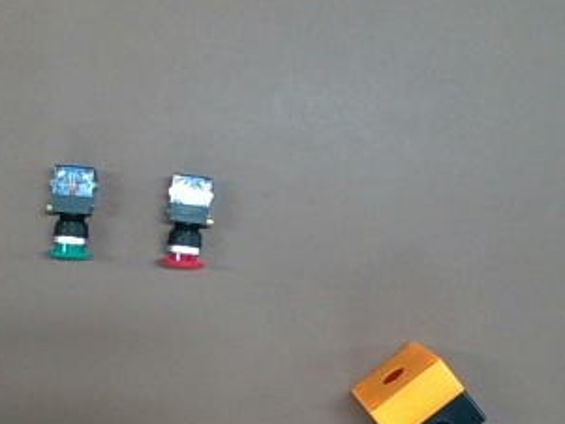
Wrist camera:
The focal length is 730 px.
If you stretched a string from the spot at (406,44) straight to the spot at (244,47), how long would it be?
137 millimetres
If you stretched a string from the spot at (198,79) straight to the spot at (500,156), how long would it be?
270 millimetres
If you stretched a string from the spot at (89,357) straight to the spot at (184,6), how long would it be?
315 millimetres
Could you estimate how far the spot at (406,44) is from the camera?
654 millimetres
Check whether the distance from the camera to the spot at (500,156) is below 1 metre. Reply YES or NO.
YES
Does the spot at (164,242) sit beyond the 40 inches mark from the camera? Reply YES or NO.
NO
